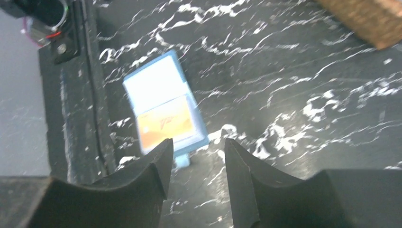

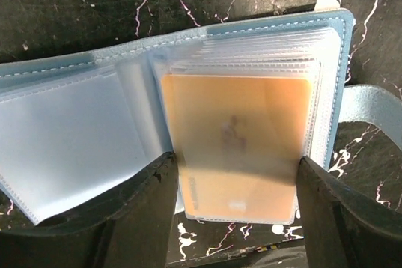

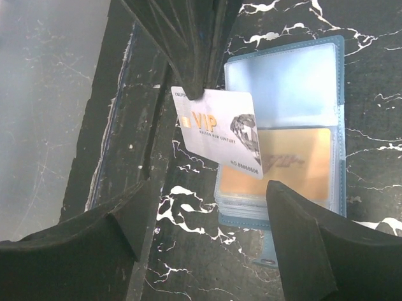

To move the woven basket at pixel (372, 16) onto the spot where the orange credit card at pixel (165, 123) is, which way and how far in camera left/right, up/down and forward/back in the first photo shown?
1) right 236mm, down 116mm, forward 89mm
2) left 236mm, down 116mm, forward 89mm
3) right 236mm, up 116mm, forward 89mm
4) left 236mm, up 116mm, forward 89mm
2) left 236mm, down 116mm, forward 89mm
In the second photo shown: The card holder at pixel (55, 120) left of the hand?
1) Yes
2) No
1) Yes
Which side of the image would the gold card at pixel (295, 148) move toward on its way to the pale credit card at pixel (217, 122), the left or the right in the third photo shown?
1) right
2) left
2) left
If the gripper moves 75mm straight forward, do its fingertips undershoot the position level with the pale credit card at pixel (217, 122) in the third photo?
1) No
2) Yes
1) No
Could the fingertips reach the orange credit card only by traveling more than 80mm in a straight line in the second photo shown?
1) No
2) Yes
1) No
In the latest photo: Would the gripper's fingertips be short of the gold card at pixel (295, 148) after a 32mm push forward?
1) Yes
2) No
1) Yes
